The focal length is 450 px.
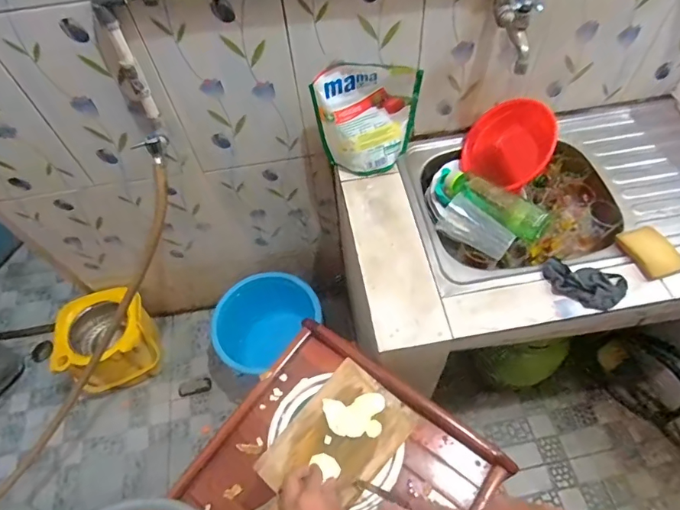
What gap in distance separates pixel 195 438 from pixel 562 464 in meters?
1.084

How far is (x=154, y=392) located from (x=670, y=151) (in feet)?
5.216

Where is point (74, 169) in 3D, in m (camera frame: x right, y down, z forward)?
(-0.588, -0.189, 0.994)

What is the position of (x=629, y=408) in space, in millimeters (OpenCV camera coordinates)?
(892, 474, 1380)

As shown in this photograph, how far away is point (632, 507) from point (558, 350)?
45.0 centimetres

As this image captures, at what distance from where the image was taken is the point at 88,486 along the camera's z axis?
1.347 metres

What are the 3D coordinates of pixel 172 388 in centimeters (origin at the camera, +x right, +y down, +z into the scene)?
(-55.1, 44.1, 147.4)

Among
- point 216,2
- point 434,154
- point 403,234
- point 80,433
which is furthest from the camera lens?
point 80,433

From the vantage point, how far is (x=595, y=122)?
3.416ft

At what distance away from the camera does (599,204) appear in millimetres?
918

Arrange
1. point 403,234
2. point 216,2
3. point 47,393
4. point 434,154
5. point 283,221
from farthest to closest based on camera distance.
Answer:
point 47,393 → point 283,221 → point 434,154 → point 403,234 → point 216,2

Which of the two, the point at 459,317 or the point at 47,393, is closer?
the point at 459,317

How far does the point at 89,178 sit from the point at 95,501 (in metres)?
0.969

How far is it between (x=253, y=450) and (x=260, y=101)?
2.173 feet

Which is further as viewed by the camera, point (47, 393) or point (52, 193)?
point (47, 393)

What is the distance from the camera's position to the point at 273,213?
47.43 inches

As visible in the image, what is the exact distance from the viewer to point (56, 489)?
52.98 inches

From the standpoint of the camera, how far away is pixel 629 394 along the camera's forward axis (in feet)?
4.568

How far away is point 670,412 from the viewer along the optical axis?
4.297 ft

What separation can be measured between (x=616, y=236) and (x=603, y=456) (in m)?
0.786

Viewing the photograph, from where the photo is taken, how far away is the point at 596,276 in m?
0.814

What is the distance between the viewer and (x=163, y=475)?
1.336 m

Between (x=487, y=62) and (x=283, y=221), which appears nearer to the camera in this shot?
(x=487, y=62)
